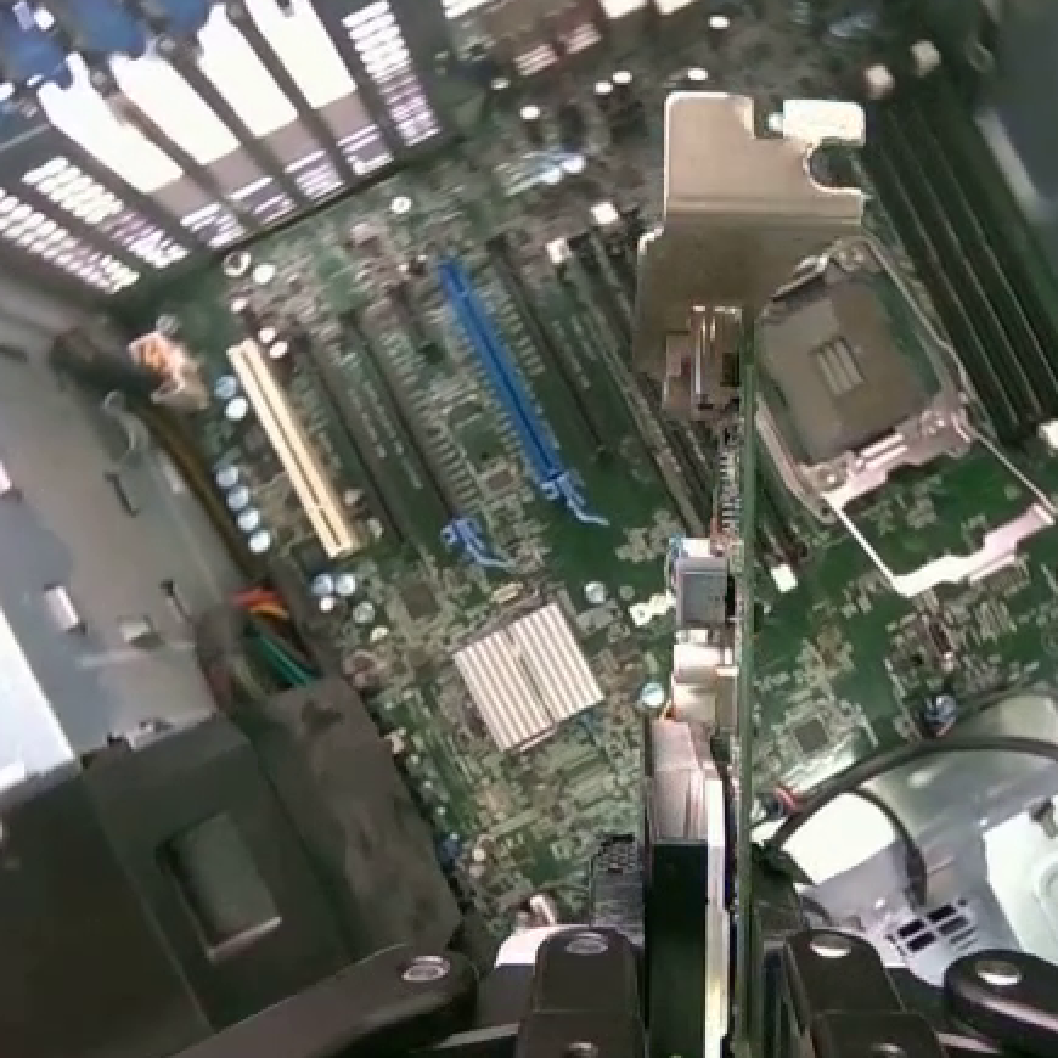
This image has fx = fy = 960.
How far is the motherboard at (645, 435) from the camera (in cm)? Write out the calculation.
Actual span: about 30.7 cm
Edge pixels: (309, 600), (1032, 247)
Span in the image = sqrt((1032 - 309)^2 + (600 - 247)^2) = 805 px
Depth = focal length * actual span / span in the image = 960 * 30.7 / 805 = 36.6 cm
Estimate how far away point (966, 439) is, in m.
0.354
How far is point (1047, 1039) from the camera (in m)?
0.090
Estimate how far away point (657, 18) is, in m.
0.345
